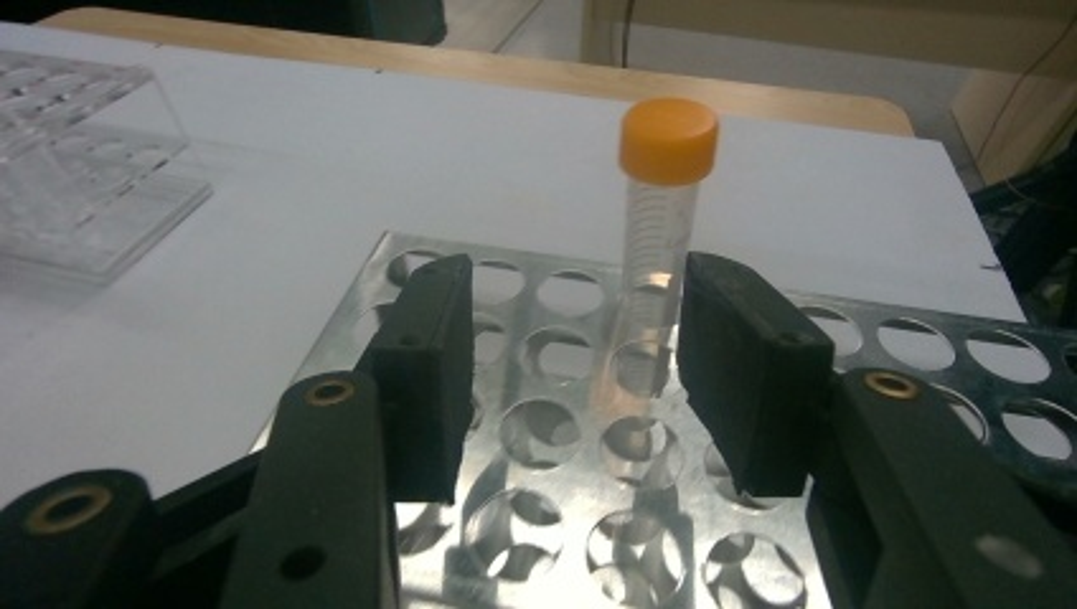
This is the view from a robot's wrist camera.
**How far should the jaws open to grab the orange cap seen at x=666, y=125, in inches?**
0.8 in

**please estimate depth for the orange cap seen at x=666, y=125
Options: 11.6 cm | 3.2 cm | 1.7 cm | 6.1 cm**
11.6 cm

